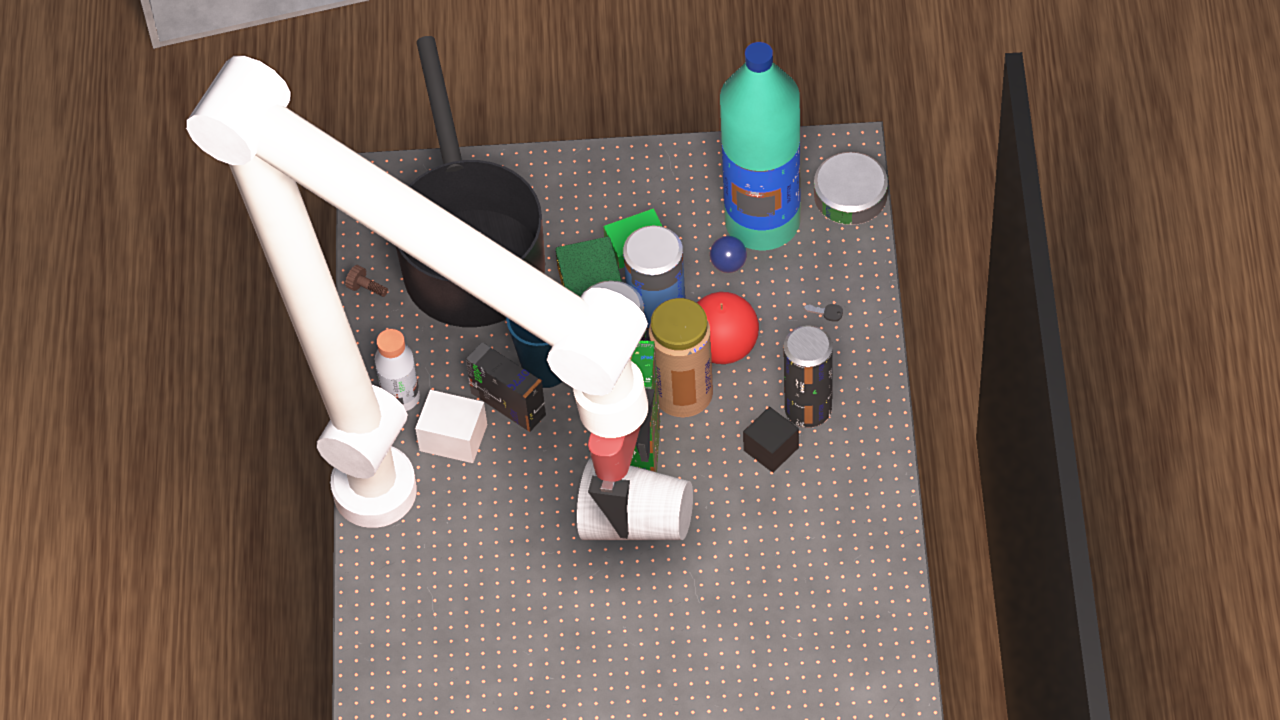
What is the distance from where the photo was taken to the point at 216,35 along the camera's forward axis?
16.672ft

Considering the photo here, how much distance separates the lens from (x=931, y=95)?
4.963m

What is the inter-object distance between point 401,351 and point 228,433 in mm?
1013

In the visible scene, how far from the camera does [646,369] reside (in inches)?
143.35

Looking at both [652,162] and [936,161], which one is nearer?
[652,162]

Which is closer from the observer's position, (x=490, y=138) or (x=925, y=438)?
(x=925, y=438)

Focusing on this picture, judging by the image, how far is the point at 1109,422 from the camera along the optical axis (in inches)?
182.90

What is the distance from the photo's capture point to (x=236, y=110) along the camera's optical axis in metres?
3.185

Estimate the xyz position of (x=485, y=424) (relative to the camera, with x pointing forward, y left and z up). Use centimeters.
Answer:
(379.8, 17.2, -7.2)

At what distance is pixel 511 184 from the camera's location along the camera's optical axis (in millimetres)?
3899

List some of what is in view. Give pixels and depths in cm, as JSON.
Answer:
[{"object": "box", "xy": [506, 386], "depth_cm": 375.0}, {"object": "can", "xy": [808, 376], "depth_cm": 369.3}]

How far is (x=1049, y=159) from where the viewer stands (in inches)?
192.57

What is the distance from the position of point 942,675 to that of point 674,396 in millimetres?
858

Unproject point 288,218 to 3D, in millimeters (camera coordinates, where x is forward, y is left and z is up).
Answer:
(3322, 343, 138)

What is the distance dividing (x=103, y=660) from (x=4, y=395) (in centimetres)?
45.6

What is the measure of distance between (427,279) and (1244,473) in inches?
52.46

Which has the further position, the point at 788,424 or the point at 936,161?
the point at 936,161

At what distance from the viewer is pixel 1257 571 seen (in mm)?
4510
